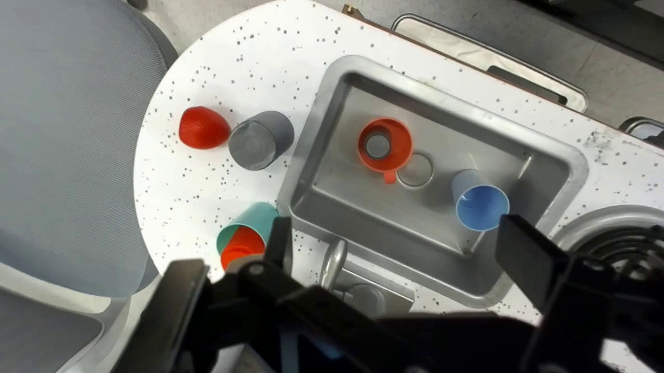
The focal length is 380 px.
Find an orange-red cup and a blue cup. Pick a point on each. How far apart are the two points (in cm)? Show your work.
Orange-red cup: pixel (403, 147), depth ≈ 37.9 cm
Blue cup: pixel (482, 206), depth ≈ 34.8 cm
Difference in the image plane ≈ 8.7 cm
Depth difference = 37.9 - 34.8 = 3.1 cm
Distance = √(difference in the image plane² + depth difference²) = √(8.7² + 3.1²) = 9.2 cm
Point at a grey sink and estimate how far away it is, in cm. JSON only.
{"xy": [352, 199], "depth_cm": 44.2}
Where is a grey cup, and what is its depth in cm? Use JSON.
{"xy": [254, 145], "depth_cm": 32.6}
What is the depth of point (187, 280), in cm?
10.4
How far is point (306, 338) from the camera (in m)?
0.088
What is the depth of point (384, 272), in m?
0.392
